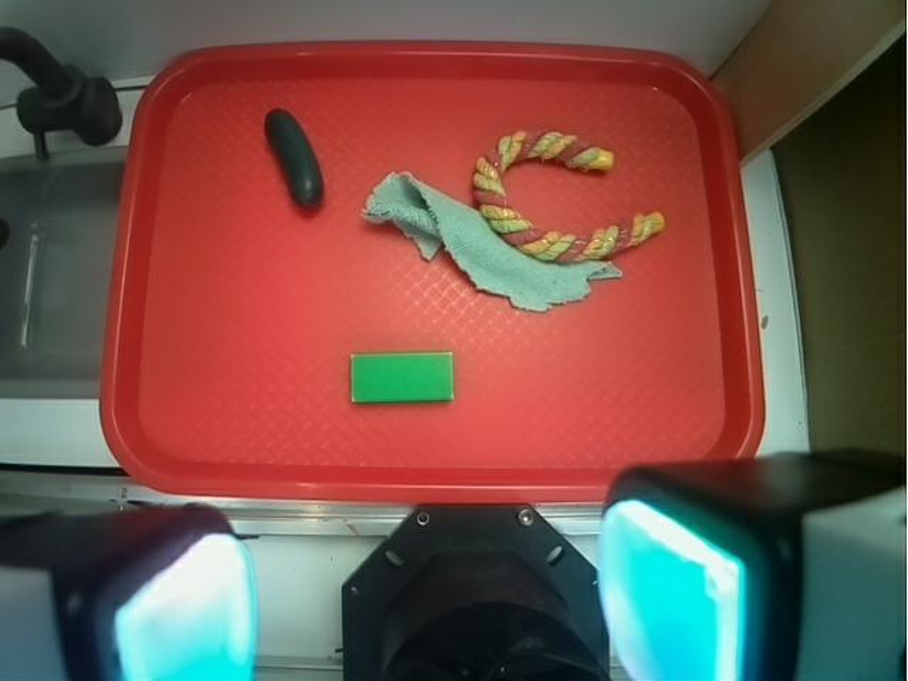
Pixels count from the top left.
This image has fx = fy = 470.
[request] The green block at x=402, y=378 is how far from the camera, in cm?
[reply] 27.3 cm
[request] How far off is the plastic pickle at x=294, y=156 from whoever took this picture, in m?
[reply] 0.286 m
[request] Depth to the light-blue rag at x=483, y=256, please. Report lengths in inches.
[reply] 11.1 in
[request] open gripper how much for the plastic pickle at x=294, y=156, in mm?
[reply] 22 mm
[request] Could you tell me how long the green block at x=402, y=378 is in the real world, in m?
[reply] 0.060 m
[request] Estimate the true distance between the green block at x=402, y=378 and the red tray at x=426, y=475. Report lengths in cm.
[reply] 5.9 cm
